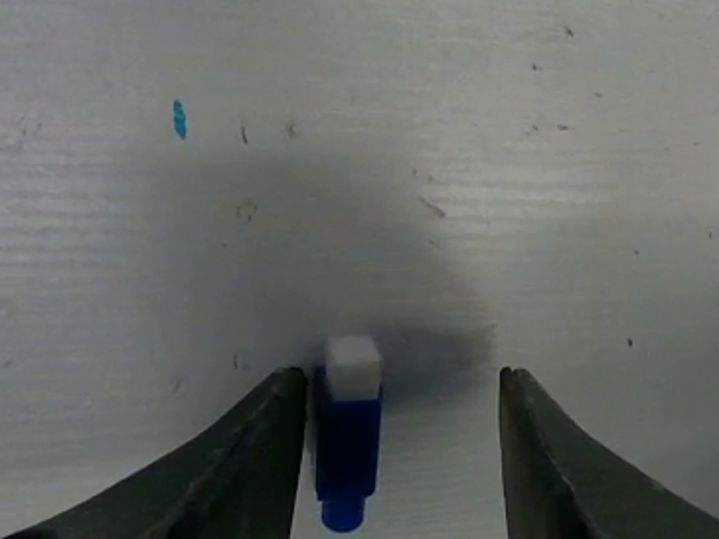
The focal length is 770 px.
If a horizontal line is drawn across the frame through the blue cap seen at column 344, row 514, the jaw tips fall above it.
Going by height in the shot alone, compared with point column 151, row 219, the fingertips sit lower.
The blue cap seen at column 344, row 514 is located 3.6 centimeters from the end effector's fingertips.
